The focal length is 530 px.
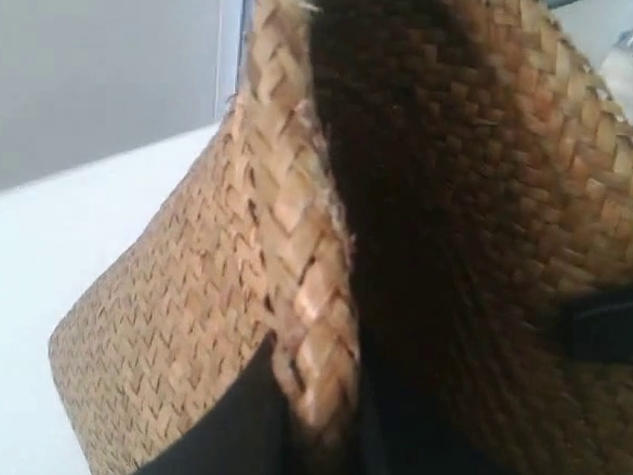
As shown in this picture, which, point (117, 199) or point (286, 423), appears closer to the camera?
point (286, 423)

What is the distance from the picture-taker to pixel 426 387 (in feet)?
0.64

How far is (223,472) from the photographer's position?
6.5cm

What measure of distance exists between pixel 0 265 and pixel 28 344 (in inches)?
4.97

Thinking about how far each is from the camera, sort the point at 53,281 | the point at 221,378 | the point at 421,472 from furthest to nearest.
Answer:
the point at 53,281, the point at 221,378, the point at 421,472

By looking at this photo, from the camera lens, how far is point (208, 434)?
7.4cm

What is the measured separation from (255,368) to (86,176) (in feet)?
2.37

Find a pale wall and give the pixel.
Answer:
(88,77)

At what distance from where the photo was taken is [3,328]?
526mm

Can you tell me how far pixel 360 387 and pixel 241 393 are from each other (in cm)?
1.9

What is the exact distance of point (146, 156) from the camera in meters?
0.79

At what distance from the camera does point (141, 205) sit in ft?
2.31

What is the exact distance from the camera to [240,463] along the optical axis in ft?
0.22

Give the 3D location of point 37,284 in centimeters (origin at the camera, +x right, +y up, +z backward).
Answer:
(-29.9, -4.9, -57.6)

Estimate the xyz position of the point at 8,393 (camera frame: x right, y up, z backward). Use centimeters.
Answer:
(-27.0, -13.6, -47.4)

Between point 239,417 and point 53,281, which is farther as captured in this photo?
point 53,281

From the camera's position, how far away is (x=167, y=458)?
6.9 cm
